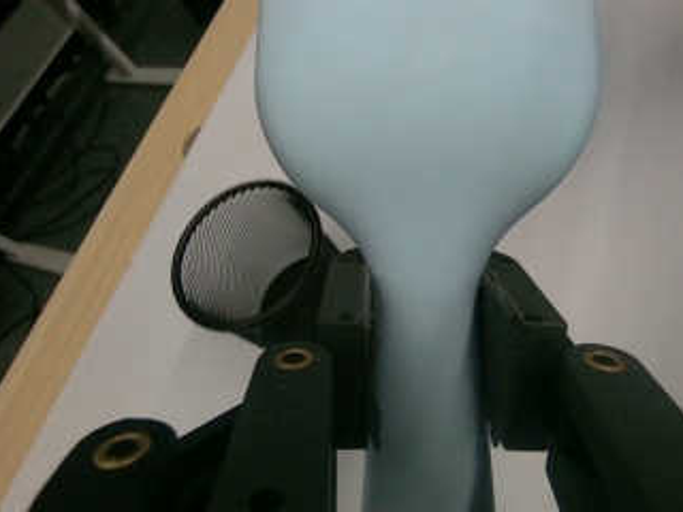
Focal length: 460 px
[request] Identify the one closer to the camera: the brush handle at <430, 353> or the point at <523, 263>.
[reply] the brush handle at <430, 353>
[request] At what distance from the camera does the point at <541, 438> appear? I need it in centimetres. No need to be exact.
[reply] approx. 8 centimetres
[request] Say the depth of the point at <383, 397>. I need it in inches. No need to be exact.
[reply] approx. 4 inches
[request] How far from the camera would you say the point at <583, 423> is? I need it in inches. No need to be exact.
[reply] approx. 2 inches
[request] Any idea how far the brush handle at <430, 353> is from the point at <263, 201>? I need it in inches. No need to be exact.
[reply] approx. 8 inches
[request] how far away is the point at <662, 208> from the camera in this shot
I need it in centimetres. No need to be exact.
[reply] approx. 28 centimetres
